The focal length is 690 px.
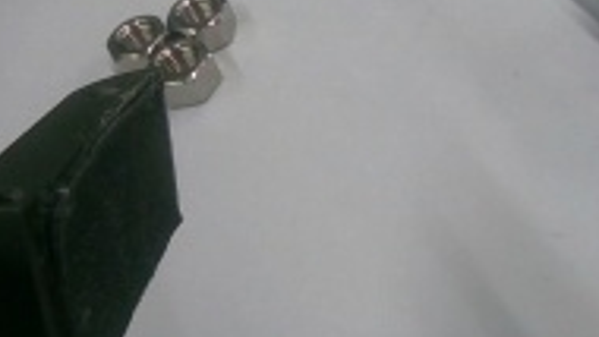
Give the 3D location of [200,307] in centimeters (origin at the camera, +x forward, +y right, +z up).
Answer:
(18.9, -2.5, -3.6)

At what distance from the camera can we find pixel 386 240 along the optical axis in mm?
184

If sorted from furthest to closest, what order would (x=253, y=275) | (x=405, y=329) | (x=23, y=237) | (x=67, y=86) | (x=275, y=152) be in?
(x=67, y=86) > (x=275, y=152) > (x=253, y=275) > (x=405, y=329) > (x=23, y=237)

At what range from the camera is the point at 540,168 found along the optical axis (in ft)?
0.602

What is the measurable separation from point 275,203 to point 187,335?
0.043m

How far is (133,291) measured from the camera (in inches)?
3.64

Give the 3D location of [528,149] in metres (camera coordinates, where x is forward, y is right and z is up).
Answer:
(0.188, 0.065, 0.005)

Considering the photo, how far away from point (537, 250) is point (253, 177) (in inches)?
3.36

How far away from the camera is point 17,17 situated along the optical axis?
0.288 meters

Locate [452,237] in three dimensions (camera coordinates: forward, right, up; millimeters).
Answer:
(179, 41, -18)

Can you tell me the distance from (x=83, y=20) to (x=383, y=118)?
134mm

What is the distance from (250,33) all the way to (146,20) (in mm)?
36

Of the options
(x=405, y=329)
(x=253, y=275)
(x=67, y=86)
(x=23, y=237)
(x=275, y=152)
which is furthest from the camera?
(x=67, y=86)

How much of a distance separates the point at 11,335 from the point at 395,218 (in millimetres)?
124

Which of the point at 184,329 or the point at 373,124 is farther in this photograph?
the point at 373,124

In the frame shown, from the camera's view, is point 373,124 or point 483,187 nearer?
point 483,187

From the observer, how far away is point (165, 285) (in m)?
0.196

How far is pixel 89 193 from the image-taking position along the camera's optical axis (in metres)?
0.081

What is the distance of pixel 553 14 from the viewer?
0.703 ft

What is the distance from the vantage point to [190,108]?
0.233 metres

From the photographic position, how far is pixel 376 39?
8.99 inches

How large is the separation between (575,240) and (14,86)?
0.203 metres

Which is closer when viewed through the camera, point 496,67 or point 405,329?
point 405,329
